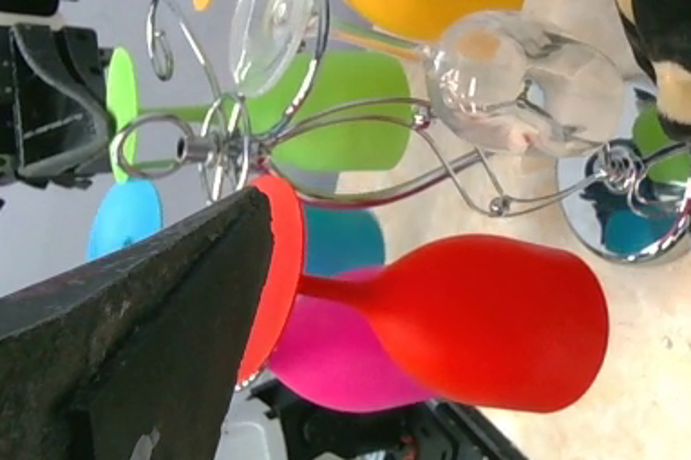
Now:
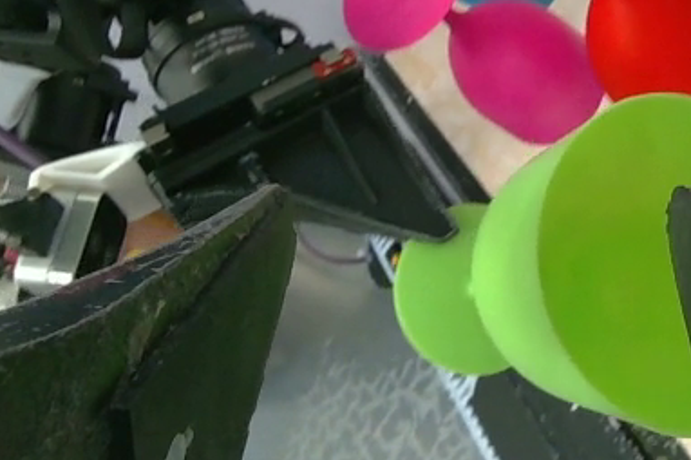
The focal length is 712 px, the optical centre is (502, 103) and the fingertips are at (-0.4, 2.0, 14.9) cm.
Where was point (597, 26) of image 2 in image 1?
[386, 341]
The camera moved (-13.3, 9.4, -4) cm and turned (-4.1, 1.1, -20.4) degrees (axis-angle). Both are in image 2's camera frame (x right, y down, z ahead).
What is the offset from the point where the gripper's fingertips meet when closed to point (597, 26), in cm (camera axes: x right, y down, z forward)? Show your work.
Same point in image 1: (386, 341)
Lens distortion: small
Corrected for the turn = (386, 341) rotated by (4.1, -1.1, 20.4) degrees = (309, 231)
Parallax in x = 309 − 597 = -288 px
Pixels from centre = 309 − 502 = -193 px
Depth = (focal length × move right − pixels from centre × move ahead) ÷ parallax = (712 × (-13.3) − (-193) × (-4)) ÷ (-288) = (-9469.6 − 772) ÷ (-288) = -10241.6 ÷ (-288) = 35.6 cm
Right of the camera = (x − centre x) × depth ÷ focal length = (597 − 502) × 35.6 ÷ 712 = 4.8 cm
Down from the camera = (y − centre y) × depth ÷ focal length = (26 − 103) × 35.6 ÷ 712 = -3.9 cm
Offset = (right, down, depth) − fingertips = (4.8, -3.9, 35.6) − (-0.4, 2.0, 14.9) = (5.2, -5.9, 20.7) cm
Between the fingers? no
